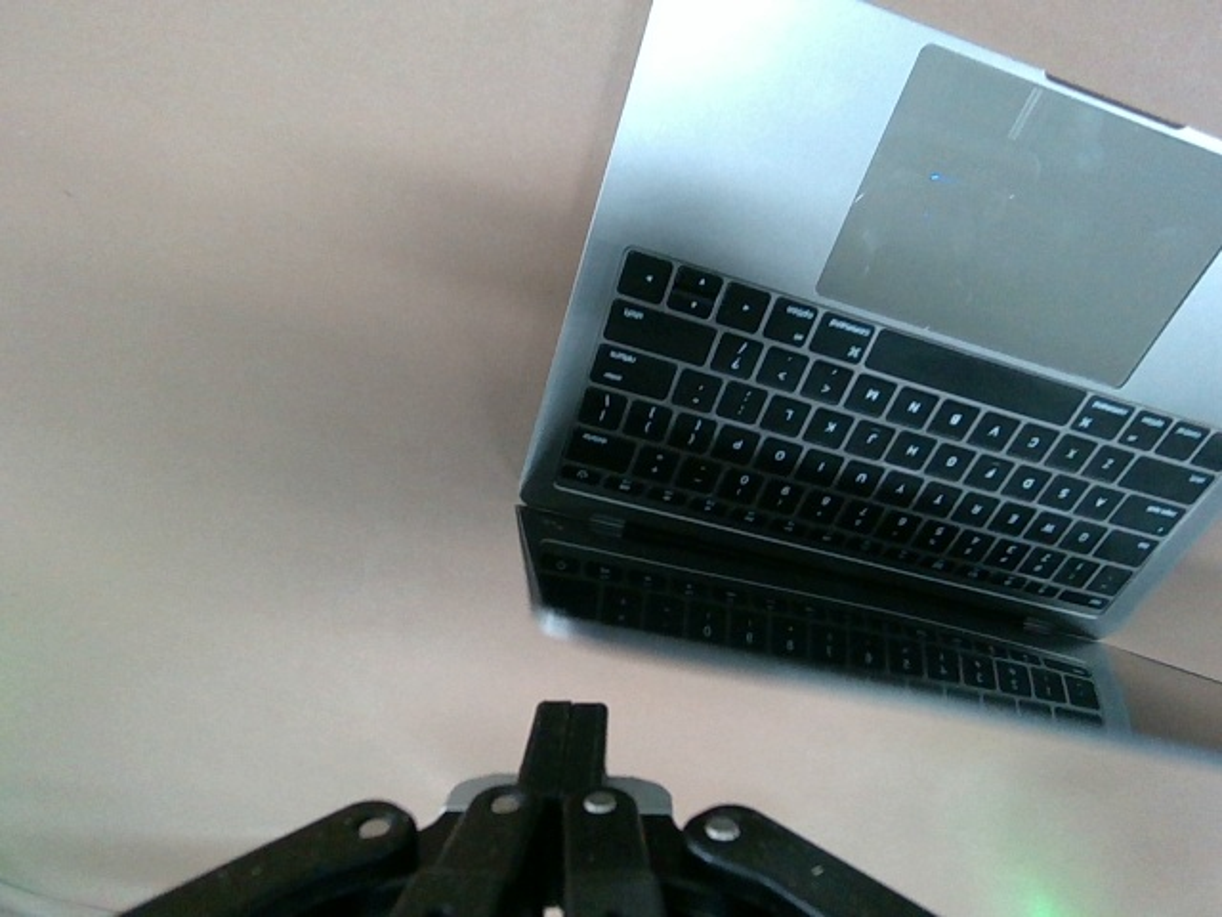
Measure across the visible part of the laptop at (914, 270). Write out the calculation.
Physical size ≈ 22.4 cm
Edge pixels: (847, 619), (960, 40)
Apparent size = √((960 − 847)² + (619 − 40)²) = 590 px
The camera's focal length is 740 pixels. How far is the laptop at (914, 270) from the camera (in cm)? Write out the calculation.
Depth = focal length × physical size / apparent size = 740 × 22.4 / 590 = 28.1 cm
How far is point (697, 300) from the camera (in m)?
0.272
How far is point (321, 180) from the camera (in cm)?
25.4
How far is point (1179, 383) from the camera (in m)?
0.293
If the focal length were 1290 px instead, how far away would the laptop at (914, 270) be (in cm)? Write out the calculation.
Depth = focal length × physical size / apparent size = 1290 × 22.4 / 590 = 49.0 cm
